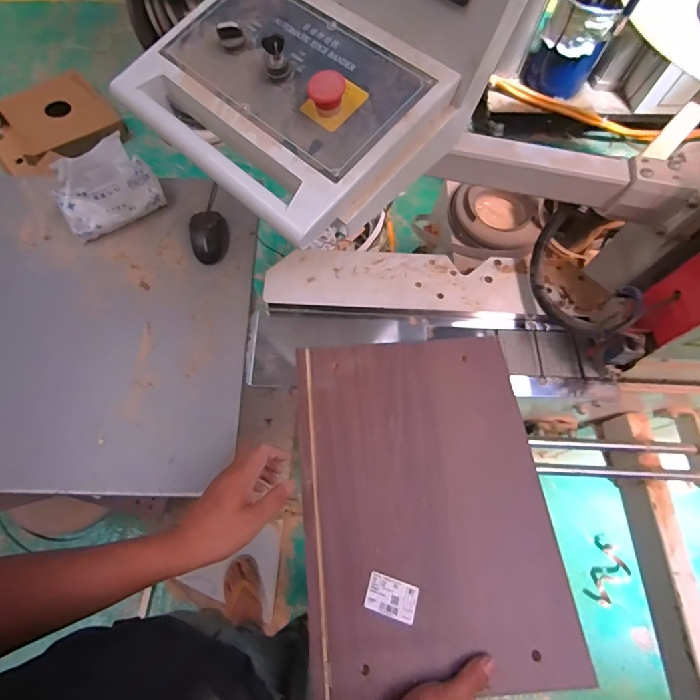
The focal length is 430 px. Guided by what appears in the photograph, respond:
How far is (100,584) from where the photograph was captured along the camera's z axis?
0.399m

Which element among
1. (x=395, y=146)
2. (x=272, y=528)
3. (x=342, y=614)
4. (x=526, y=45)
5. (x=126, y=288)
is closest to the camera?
(x=395, y=146)

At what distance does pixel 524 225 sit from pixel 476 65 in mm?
791

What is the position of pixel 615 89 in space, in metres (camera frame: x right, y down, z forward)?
(1.208, -1.197, 2.021)

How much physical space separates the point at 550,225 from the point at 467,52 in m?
0.355

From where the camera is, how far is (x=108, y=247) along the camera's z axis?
76.1cm

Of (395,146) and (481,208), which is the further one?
(481,208)

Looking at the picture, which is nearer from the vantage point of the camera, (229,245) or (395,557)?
(395,557)

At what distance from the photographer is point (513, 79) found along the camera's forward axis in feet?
6.491

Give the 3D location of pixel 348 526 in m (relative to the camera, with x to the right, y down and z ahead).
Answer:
(-0.004, 0.228, 0.581)

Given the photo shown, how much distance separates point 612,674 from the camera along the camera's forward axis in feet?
4.356

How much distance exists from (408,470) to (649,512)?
466 millimetres

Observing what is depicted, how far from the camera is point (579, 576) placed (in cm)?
144.3

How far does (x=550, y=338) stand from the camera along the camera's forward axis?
2.436 ft

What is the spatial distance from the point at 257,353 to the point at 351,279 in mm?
199

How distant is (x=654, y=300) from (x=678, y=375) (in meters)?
0.170

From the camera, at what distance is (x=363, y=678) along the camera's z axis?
1.715 feet

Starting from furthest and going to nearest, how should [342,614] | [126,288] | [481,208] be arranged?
[481,208] > [126,288] > [342,614]

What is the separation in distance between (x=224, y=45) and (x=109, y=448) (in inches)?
22.21

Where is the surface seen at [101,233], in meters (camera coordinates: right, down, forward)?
(-0.456, -0.214, 0.753)

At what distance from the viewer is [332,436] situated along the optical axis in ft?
2.056

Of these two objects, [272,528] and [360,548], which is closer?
[360,548]

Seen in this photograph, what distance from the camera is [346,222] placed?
1.473ft
